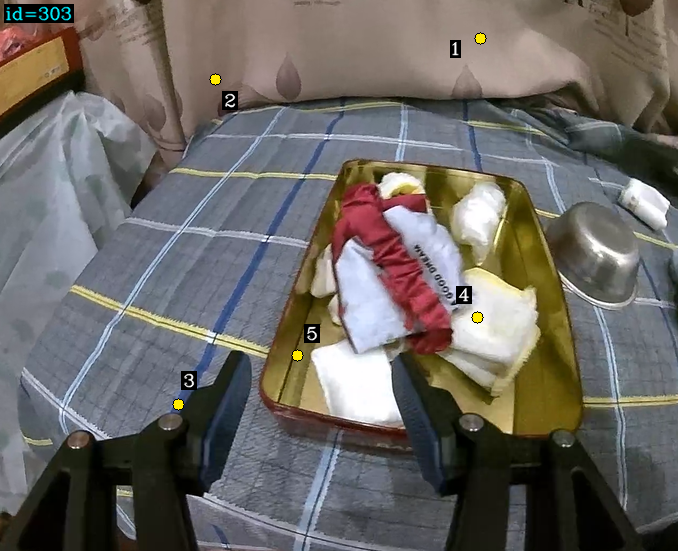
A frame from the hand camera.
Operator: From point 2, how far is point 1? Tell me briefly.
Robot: Best guess: 46.9cm.
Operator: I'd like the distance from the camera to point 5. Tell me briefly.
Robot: Point 5 sits about 21.8cm away.
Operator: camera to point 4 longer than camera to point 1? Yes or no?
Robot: No
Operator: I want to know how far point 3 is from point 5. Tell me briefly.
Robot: Around 9.1cm.
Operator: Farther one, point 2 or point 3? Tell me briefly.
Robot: I think point 2.
